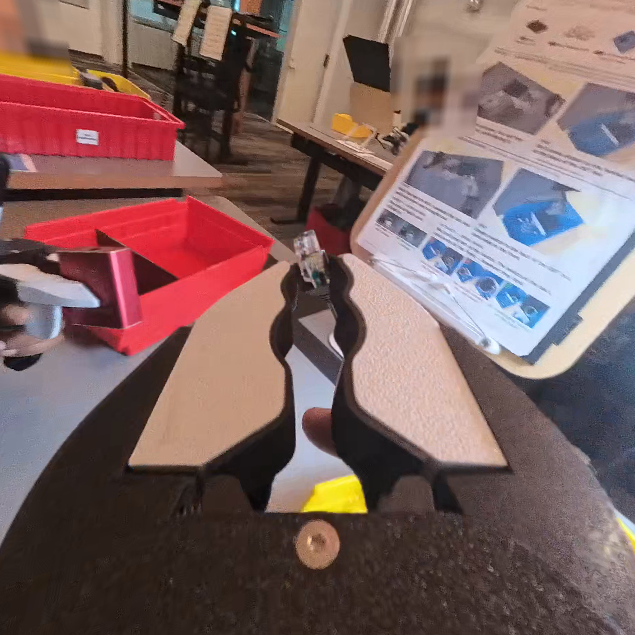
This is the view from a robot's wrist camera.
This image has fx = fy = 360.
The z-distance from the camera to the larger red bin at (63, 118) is 29.2 inches.
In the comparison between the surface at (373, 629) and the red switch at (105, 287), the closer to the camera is the surface at (373, 629).
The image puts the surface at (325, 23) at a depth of 182.9 inches.
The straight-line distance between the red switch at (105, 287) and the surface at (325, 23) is 234.3 inches.
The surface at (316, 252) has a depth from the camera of 5.0 inches.
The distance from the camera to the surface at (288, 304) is 4.1 inches.
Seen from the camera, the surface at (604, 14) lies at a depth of 16.0 inches.
